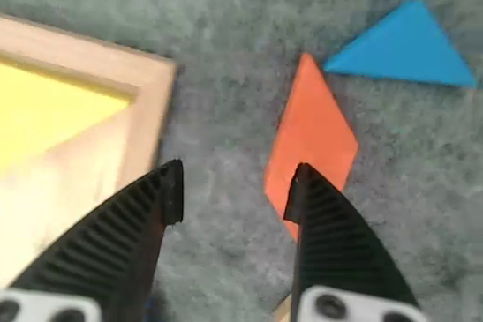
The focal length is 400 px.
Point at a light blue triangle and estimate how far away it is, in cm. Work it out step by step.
Pixel: (407, 46)
Opposite edges: (399, 78), (407, 0)
Span in pixels = sqrt((407 - 399)^2 + (78 - 0)^2) = 78 px
Real span: about 2.4 cm
Depth = focal length * real span / span in pixels = 400 * 2.4 / 78 = 12.3 cm
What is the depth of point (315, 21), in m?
0.132
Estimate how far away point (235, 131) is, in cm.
14.3
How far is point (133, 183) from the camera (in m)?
0.111
